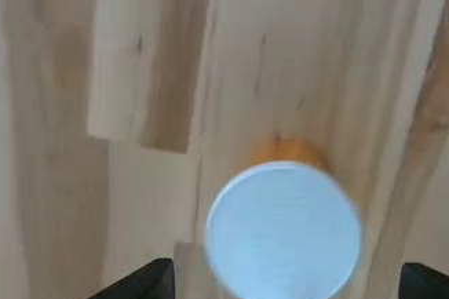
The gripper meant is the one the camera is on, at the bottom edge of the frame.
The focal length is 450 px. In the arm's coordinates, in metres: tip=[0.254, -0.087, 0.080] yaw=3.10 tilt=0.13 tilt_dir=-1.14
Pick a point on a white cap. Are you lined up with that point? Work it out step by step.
White cap: at (283, 236)
Going straight down, the gripper lands at: (293, 255)
Error right in the picture ≈ -0.003 m
Error up in the picture ≈ 0.006 m
Picture right, in the arm's axes = (cos(yaw), sin(yaw)) = (cos(3.10), sin(3.10)) = (-0.999, 0.042)
Picture up, in the arm's axes = (-sin(yaw), cos(yaw)) = (-0.042, -0.999)
Move = error right × picture right + error up × picture up = -0.003 × (-0.999, 0.042) + 0.006 × (-0.042, -0.999) = (0.003, -0.006) m
New position = tip + move = (0.254, -0.087) + (0.003, -0.006) = (0.257, -0.093) m
Distance to move = √(0.003² + (-0.006)²) = 0.007 m
Lined up (within 0.02 m)? 0.007 < 0.02, so yes
